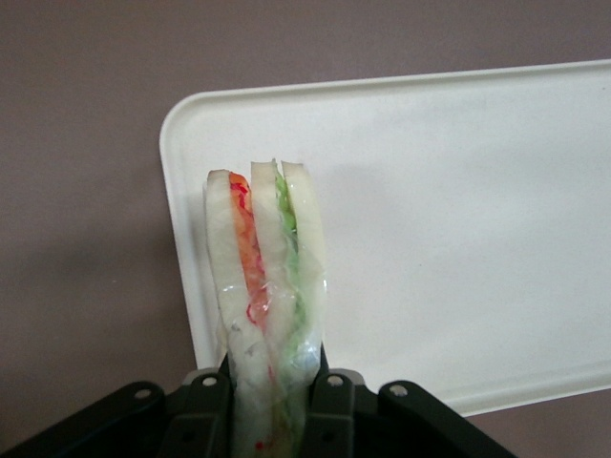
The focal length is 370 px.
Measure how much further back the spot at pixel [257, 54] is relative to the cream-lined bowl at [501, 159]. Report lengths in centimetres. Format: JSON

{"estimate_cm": null}

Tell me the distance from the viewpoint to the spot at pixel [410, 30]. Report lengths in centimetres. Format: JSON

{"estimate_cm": 26.3}

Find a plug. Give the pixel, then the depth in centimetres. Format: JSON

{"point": null, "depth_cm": null}

